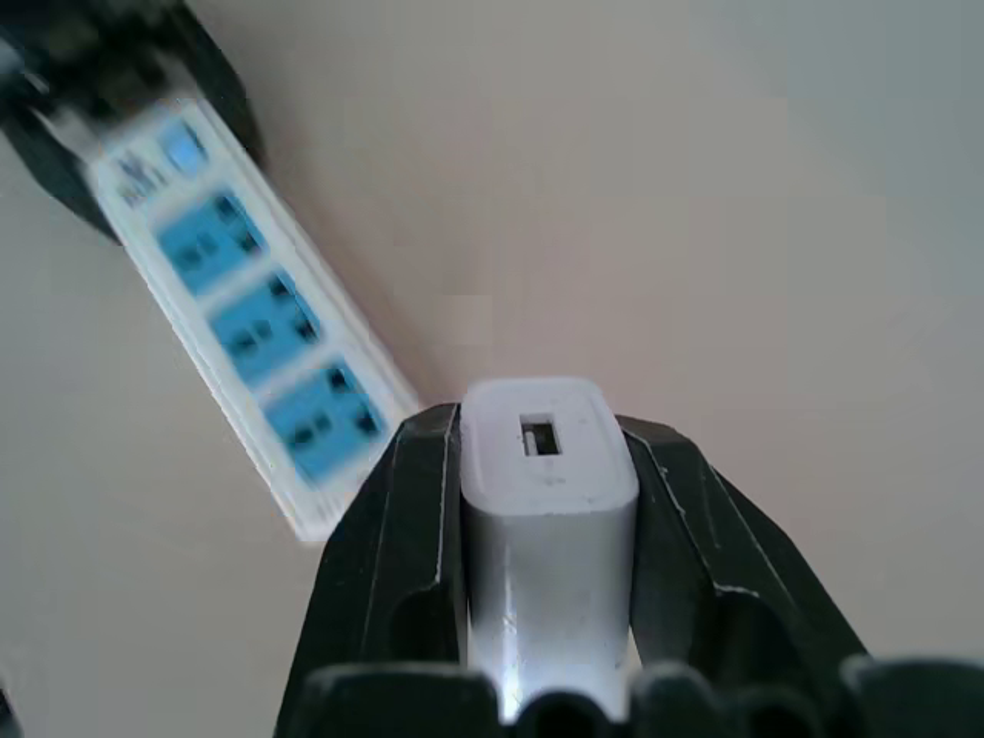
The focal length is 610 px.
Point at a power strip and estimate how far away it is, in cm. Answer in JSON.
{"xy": [312, 395], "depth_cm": 20.4}
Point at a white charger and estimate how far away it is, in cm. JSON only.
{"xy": [548, 472], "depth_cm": 7.9}
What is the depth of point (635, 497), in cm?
7.6
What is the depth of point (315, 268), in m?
0.213
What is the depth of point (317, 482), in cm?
19.8
